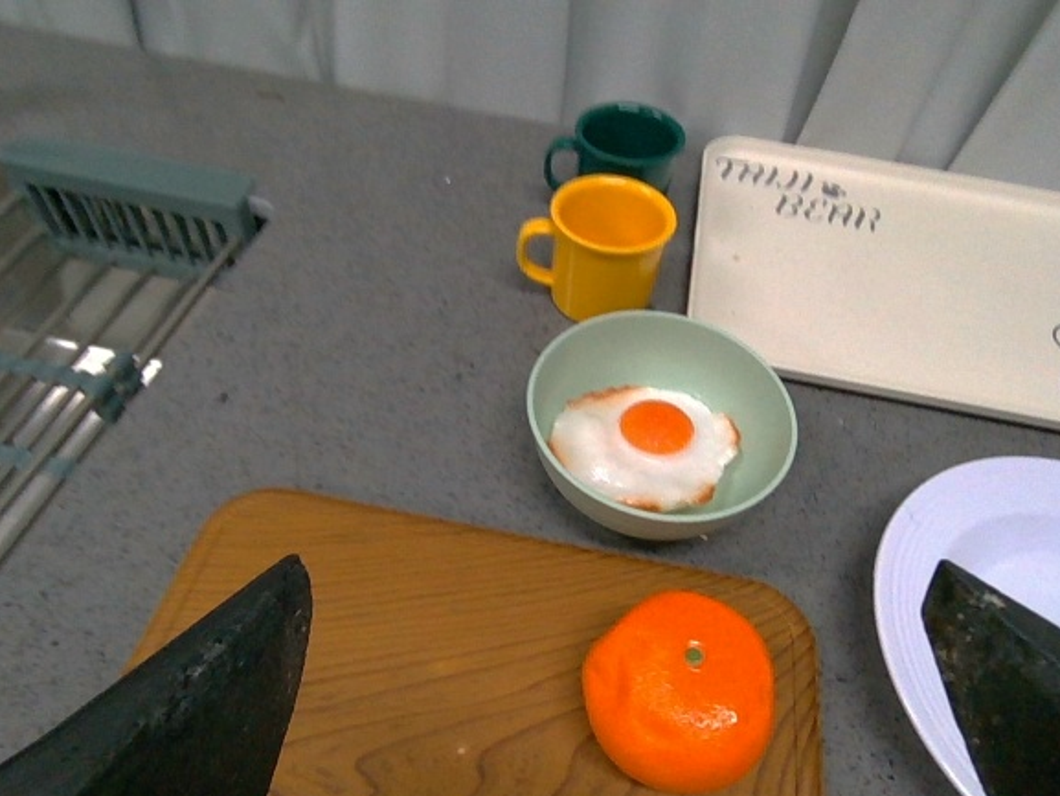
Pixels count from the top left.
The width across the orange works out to 0.072 m.
